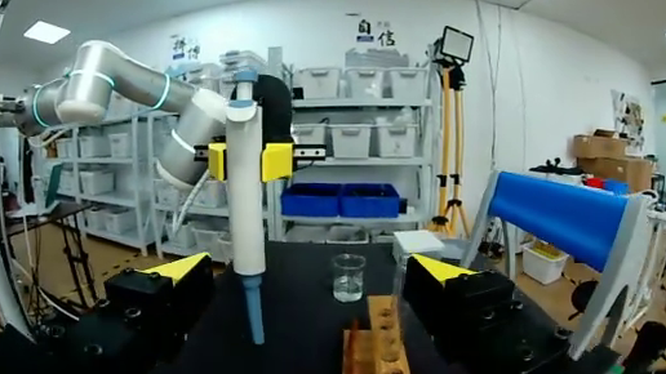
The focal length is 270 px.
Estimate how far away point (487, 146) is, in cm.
224.6
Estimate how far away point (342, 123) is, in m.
2.306
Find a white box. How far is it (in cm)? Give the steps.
Position in the image: (350, 138)
Opposite edges: (333, 141), (369, 141)
Apparent size = 369 − 333 = 36 px
Real size ≈ 24.7 cm
Distance from the camera = focal length × real size ÷ apparent size = 270 × 24.7 ÷ 36 = 185.2 cm
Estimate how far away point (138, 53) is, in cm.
268.0
